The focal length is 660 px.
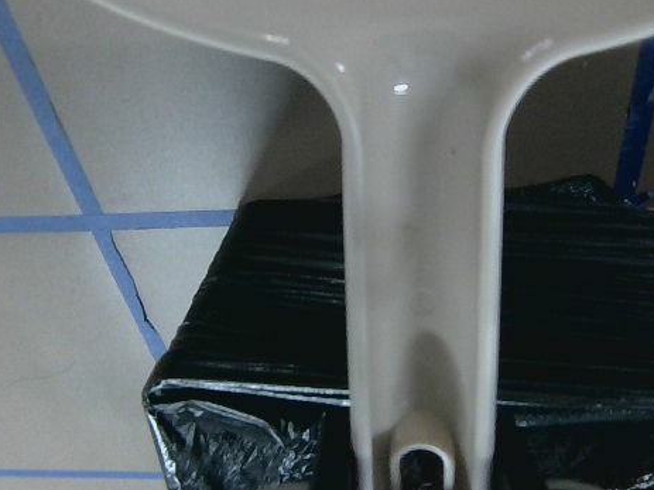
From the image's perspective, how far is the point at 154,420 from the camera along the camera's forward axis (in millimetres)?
227

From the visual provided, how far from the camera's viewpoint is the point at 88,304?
0.355m

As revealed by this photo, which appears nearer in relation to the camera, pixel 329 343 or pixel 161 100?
pixel 329 343

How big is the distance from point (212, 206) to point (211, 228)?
1.3 cm

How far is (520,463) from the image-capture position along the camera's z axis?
131 millimetres

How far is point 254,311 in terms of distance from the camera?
23.5 cm

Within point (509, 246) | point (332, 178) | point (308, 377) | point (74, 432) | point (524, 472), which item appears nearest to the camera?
point (524, 472)

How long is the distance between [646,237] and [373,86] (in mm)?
161

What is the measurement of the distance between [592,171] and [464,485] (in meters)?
0.162

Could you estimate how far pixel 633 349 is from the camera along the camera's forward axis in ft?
0.684

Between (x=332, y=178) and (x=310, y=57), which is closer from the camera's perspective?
(x=310, y=57)

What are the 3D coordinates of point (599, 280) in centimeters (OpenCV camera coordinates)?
(9.8, 1.3, 23.2)

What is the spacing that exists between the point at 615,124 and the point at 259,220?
0.485 ft

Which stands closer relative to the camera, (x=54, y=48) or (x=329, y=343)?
(x=329, y=343)

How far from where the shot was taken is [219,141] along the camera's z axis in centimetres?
27.5

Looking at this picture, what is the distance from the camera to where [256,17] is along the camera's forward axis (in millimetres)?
143

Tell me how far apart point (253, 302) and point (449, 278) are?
0.111 m

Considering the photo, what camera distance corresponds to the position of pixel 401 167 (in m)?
0.137

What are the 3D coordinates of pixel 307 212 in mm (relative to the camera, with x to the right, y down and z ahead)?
(-8, -14, 276)

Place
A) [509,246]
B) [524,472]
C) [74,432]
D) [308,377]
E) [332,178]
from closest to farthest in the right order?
[524,472]
[308,377]
[509,246]
[332,178]
[74,432]

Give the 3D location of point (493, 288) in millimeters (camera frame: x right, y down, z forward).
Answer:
(36, 9, 140)

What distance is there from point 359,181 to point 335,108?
0.016 m

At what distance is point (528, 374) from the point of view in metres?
0.207
